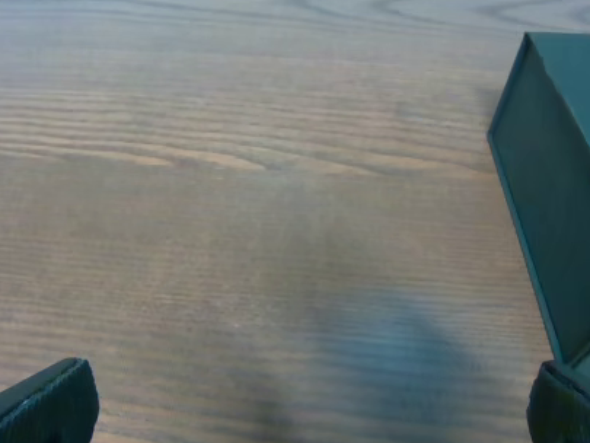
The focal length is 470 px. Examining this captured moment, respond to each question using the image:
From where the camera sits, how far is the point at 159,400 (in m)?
0.219

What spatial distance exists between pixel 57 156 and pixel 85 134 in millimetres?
26

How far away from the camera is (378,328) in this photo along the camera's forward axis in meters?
0.242

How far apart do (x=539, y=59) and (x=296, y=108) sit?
0.170m

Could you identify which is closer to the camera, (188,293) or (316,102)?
(188,293)

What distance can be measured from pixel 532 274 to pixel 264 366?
15.5 centimetres

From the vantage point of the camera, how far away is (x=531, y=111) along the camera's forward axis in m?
0.271

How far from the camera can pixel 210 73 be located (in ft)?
1.288

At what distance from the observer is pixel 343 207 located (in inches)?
11.65

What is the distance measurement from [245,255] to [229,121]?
0.123m

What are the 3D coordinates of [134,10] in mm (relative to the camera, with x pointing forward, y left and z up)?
(465, 157, 207)

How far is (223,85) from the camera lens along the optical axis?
15.03 inches

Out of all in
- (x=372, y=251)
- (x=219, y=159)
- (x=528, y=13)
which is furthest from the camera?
(x=528, y=13)

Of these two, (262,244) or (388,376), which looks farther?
(262,244)

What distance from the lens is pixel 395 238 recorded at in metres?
0.280

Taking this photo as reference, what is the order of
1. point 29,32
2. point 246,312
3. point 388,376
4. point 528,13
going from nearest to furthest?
point 388,376
point 246,312
point 29,32
point 528,13

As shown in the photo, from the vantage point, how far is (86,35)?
17.02 inches

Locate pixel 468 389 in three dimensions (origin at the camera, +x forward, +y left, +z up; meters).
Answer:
(0.221, -0.082, -0.079)

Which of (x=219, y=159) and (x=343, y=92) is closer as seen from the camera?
(x=219, y=159)

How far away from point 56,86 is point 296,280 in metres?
0.265

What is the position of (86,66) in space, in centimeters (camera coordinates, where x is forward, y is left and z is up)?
(39.9, 17.4, 13.0)

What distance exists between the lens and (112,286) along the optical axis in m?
0.259

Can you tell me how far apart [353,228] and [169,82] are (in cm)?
20.5
